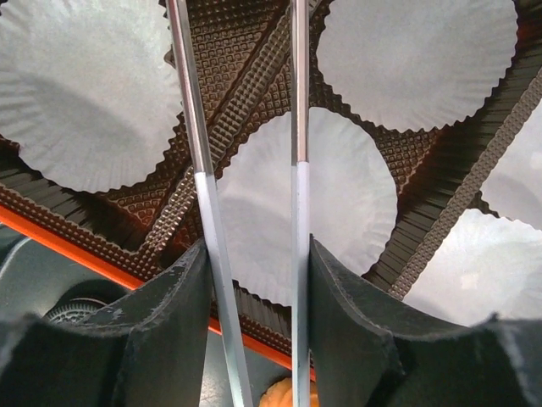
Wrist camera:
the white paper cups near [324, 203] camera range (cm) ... 19.1
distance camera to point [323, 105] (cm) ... 17.7
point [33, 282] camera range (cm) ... 18.6
